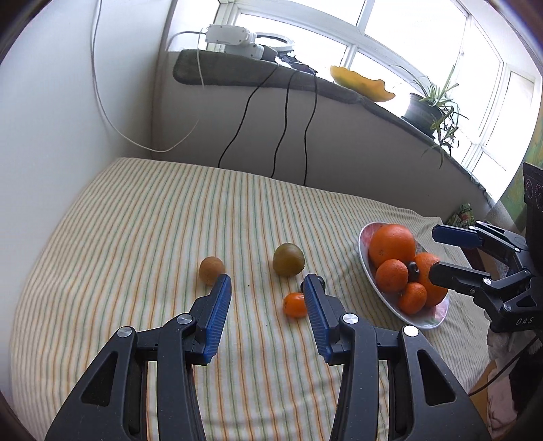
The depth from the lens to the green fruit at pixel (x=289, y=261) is 202 mm.
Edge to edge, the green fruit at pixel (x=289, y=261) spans 32 mm.
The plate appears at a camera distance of 183 mm.
